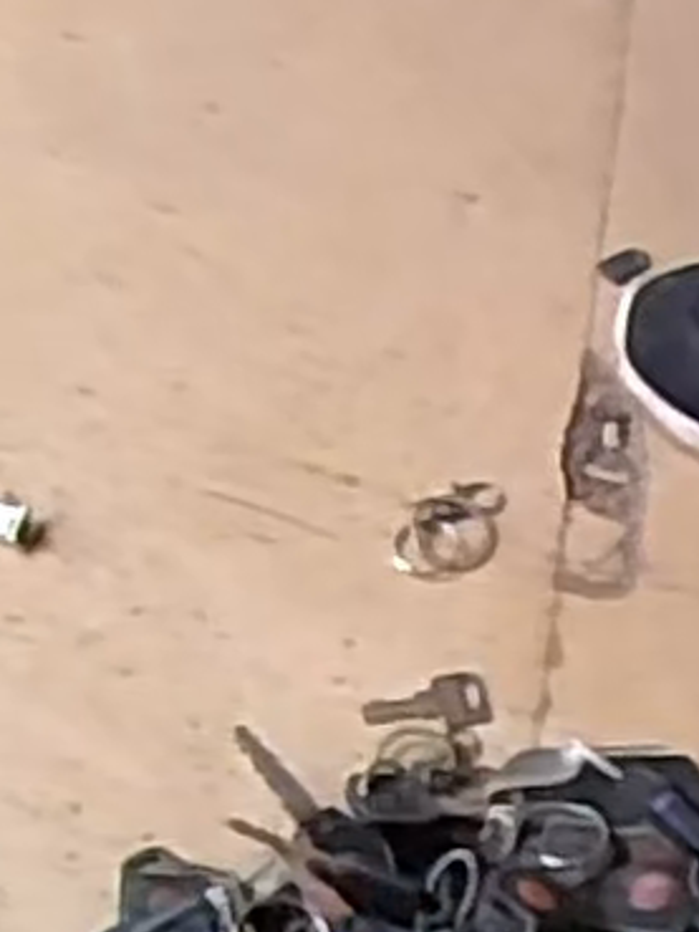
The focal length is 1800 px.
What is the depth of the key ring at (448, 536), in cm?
61.6
